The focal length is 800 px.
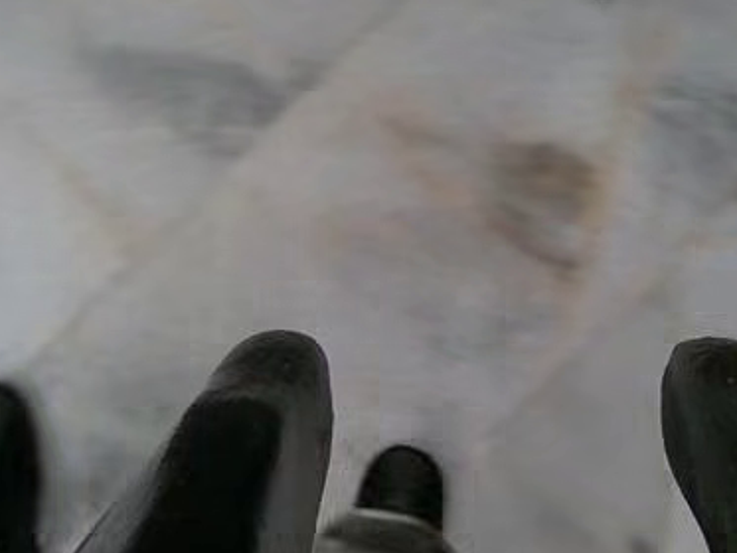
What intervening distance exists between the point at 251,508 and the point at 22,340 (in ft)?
2.216

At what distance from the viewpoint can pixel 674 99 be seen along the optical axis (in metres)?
0.668

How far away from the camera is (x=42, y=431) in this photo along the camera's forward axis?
66.2 cm

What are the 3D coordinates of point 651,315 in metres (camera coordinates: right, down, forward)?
(0.227, 0.031, 0.641)

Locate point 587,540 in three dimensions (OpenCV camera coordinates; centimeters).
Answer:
(17.2, 20.6, 61.7)

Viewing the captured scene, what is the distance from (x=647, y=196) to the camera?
65.5cm

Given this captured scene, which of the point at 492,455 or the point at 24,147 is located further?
the point at 24,147

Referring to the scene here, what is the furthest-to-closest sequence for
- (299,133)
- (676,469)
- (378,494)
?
(299,133) → (378,494) → (676,469)

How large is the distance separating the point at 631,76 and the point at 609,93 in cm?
2.4

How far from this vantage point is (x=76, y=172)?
699 millimetres

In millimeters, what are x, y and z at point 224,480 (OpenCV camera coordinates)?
(-11, 16, 63)

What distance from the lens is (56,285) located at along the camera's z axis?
2.231 ft

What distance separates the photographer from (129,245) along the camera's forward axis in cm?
68.1

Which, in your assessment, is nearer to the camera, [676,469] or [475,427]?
[676,469]

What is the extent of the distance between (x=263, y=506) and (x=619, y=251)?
627 millimetres

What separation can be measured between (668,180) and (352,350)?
29.3 centimetres

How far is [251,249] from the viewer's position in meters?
0.673

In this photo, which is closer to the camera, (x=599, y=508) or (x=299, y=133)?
(x=599, y=508)

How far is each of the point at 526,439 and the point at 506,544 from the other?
0.083 meters

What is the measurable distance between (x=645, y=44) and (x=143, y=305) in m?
0.474

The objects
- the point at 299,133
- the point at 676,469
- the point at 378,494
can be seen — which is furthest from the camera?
the point at 299,133

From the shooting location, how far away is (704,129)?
661 millimetres

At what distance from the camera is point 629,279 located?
2.122 ft
